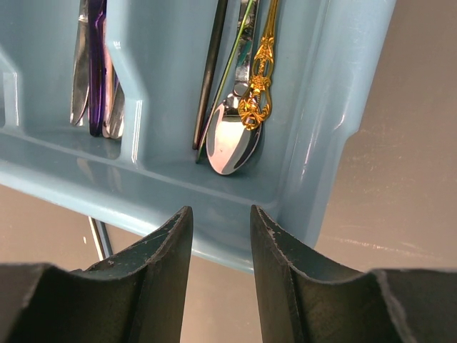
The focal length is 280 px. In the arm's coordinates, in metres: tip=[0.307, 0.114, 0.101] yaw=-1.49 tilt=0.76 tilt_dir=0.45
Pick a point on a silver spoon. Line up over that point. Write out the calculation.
Silver spoon: at (227, 147)
Going straight down, the gripper lands at: (246, 191)
Error right in the image ≈ -0.019 m
Error up in the image ≈ 0.029 m
Image right, in the arm's axes = (cos(yaw), sin(yaw)) = (cos(-1.49), sin(-1.49)) = (0.081, -0.997)
Image up, in the arm's axes = (-sin(yaw), cos(yaw)) = (0.997, 0.081)
Move = error right · image right + error up · image up = -0.019 · (0.081, -0.997) + 0.029 · (0.997, 0.081) = (0.027, 0.021) m
New position = tip + move = (0.307, 0.114) + (0.027, 0.021) = (0.334, 0.135) m
Distance to move = √(0.027² + 0.021²) = 0.034 m
Lined up before moving (within 0.02 m)? 0.034 ≥ 0.02, so no
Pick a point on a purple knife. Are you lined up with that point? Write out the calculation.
Purple knife: at (96, 64)
Going straight down, the gripper lands at: (246, 191)
Error right in the image ≈ -0.144 m
Error up in the image ≈ 0.097 m
Image right, in the arm's axes = (cos(yaw), sin(yaw)) = (cos(-1.49), sin(-1.49)) = (0.081, -0.997)
Image up, in the arm's axes = (-sin(yaw), cos(yaw)) = (0.997, 0.081)
Move = error right · image right + error up · image up = -0.144 · (0.081, -0.997) + 0.097 · (0.997, 0.081) = (0.085, 0.151) m
New position = tip + move = (0.307, 0.114) + (0.085, 0.151) = (0.392, 0.265) m
Distance to move = √(0.085² + 0.151²) = 0.173 m
Lined up (within 0.02 m)? 0.173 ≥ 0.02, so no
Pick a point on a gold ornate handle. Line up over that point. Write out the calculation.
Gold ornate handle: at (258, 86)
Going straight down, the gripper lands at: (246, 191)
Error right in the image ≈ 0.001 m
Error up in the image ≈ 0.073 m
Image right, in the arm's axes = (cos(yaw), sin(yaw)) = (cos(-1.49), sin(-1.49)) = (0.081, -0.997)
Image up, in the arm's axes = (-sin(yaw), cos(yaw)) = (0.997, 0.081)
Move = error right · image right + error up · image up = 0.001 · (0.081, -0.997) + 0.073 · (0.997, 0.081) = (0.073, 0.005) m
New position = tip + move = (0.307, 0.114) + (0.073, 0.005) = (0.380, 0.119) m
Distance to move = √(0.073² + 0.005²) = 0.073 m
Lined up before moving (within 0.02 m)? 0.073 ≥ 0.02, so no
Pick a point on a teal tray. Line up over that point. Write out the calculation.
Teal tray: at (164, 183)
Going straight down, the gripper lands at: (246, 191)
Error right in the image ≈ -0.056 m
Error up in the image ≈ 0.004 m
Image right, in the arm's axes = (cos(yaw), sin(yaw)) = (cos(-1.49), sin(-1.49)) = (0.081, -0.997)
Image up, in the arm's axes = (-sin(yaw), cos(yaw)) = (0.997, 0.081)
Move = error right · image right + error up · image up = -0.056 · (0.081, -0.997) + 0.004 · (0.997, 0.081) = (-0.001, 0.056) m
New position = tip + move = (0.307, 0.114) + (-0.001, 0.056) = (0.306, 0.170) m
Distance to move = √((-0.001)² + 0.056²) = 0.056 m
Lined up before moving (within 0.02 m)? 0.056 ≥ 0.02, so no
